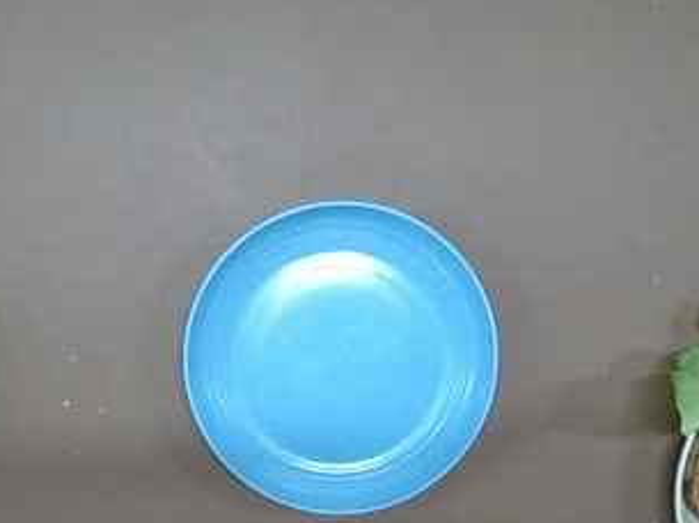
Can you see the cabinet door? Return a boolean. false
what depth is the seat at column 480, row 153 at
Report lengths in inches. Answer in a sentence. No seat in view, so I can't say.
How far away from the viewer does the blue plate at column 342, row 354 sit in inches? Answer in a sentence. The camera is separated from the blue plate at column 342, row 354 by 22.7 inches.
